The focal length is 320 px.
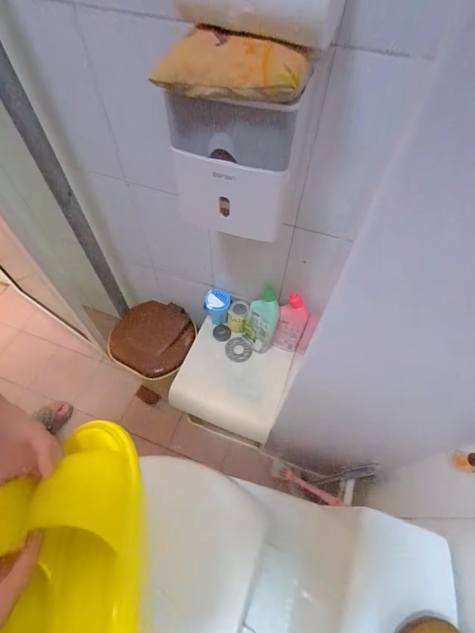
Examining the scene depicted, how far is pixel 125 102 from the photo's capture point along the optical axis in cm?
49.9

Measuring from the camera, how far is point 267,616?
0.616m

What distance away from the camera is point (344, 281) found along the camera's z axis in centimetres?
77.5

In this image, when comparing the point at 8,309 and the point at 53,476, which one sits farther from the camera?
the point at 8,309

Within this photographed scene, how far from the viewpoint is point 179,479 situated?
0.702m

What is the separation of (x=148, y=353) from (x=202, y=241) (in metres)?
0.396

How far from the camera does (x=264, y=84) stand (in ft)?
1.140

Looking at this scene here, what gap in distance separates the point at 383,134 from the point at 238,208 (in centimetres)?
27.7

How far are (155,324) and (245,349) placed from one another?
30.7 centimetres

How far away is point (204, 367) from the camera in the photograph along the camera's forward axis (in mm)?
922

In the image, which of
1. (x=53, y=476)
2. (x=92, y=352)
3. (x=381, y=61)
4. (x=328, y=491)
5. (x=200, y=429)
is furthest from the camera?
(x=92, y=352)

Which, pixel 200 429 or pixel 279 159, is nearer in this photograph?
pixel 279 159

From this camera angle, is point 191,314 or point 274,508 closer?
point 274,508

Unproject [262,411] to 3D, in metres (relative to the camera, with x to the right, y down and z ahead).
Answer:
(0.066, 0.254, 0.844)

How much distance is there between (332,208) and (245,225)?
0.177m

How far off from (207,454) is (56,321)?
843mm

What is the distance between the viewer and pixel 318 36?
346mm

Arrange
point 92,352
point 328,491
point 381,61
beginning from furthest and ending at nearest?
point 92,352, point 328,491, point 381,61

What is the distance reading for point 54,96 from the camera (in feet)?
1.955

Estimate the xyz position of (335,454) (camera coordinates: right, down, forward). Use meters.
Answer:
(0.267, 0.374, 0.856)

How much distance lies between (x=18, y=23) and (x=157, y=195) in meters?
0.329

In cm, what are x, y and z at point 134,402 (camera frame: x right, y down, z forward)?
(-38.4, 32.2, 117.8)

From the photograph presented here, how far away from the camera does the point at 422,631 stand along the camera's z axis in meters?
0.377
